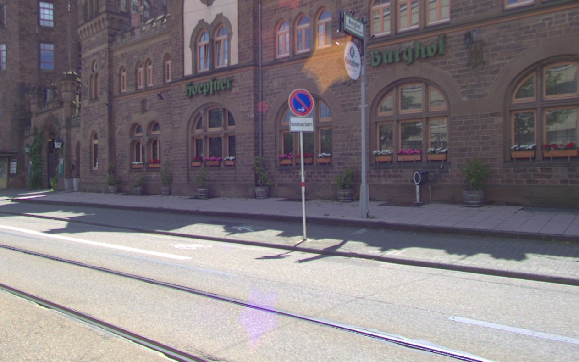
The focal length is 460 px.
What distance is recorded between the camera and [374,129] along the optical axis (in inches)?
621

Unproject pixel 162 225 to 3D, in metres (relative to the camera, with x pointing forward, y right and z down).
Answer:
(12.95, -3.69, 1.27)

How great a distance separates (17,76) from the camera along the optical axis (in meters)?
35.4

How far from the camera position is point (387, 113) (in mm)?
15624

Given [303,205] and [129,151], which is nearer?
[303,205]

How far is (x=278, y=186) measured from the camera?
702 inches

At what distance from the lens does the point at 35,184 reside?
105 feet

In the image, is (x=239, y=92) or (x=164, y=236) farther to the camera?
(x=239, y=92)

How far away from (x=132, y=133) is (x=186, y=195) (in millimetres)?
5931

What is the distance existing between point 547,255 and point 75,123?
26.9m

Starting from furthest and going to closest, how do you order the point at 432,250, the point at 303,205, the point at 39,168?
the point at 39,168 > the point at 303,205 > the point at 432,250

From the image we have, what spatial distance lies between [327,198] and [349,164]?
4.67 feet

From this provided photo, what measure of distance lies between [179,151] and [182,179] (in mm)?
1222

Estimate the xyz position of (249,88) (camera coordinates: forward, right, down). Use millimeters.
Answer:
(18108, -1629, -3575)

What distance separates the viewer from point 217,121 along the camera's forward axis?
64.3 ft

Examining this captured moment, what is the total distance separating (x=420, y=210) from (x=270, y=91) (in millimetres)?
7845

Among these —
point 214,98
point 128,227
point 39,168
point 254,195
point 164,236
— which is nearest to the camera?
point 164,236

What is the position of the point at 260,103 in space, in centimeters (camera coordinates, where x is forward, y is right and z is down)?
(1829, -120, -303)

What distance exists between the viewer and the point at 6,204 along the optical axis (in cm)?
2179

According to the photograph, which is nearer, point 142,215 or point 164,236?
point 164,236

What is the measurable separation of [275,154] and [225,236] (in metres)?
7.64

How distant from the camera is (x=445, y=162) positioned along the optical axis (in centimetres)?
1442

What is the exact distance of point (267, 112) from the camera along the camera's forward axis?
18.1m
